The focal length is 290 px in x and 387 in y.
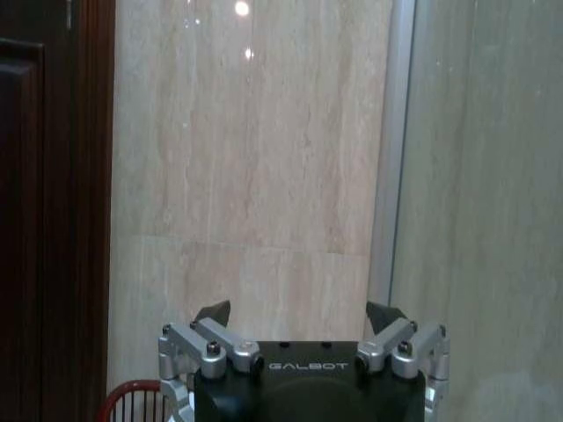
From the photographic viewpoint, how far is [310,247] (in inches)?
21.01

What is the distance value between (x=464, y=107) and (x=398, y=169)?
0.124m

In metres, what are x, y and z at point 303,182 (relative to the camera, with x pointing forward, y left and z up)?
(0.526, -0.036, 0.047)

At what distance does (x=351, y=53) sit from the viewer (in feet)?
1.678

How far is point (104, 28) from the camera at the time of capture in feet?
1.604

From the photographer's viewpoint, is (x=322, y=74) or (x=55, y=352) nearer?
(x=322, y=74)

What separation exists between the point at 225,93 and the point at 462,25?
399mm

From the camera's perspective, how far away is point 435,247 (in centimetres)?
48.2

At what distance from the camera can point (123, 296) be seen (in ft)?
1.752

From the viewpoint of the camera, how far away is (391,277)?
539mm

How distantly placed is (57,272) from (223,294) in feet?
1.258

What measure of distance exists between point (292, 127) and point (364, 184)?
154mm

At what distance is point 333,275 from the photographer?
1.764 feet

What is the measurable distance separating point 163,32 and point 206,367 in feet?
1.691

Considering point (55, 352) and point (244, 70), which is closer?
point (244, 70)

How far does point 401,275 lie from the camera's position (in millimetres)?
516

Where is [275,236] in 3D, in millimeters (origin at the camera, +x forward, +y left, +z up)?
(532, 14, -27)

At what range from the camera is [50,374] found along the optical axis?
638 millimetres

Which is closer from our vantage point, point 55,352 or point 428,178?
point 428,178

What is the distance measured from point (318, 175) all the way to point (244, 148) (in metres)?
0.138

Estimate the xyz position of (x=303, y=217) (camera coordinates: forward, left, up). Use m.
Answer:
(0.530, -0.038, -0.001)
